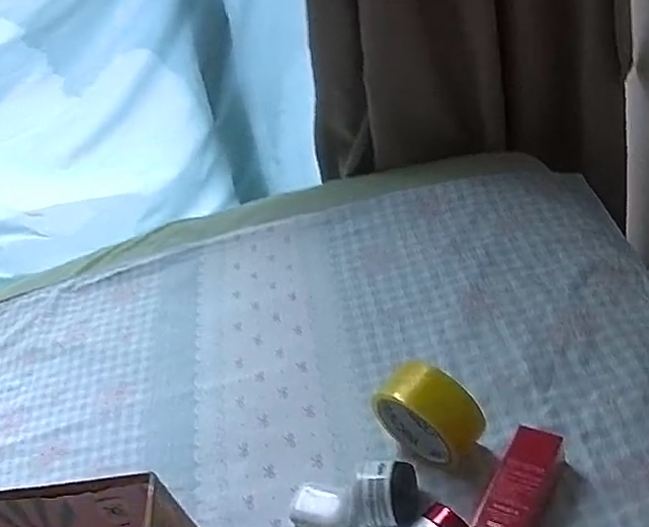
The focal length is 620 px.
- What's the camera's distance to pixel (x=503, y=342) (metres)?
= 0.617
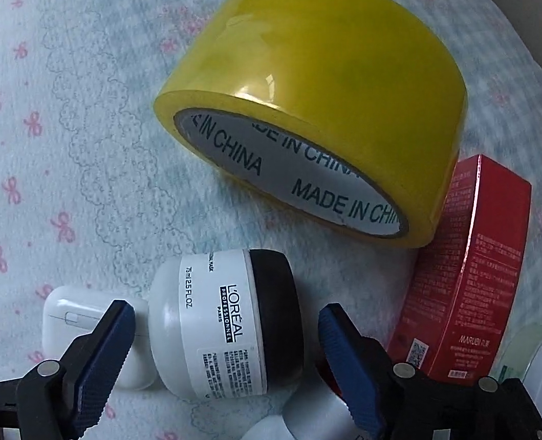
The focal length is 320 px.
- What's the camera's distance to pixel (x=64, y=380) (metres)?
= 0.061
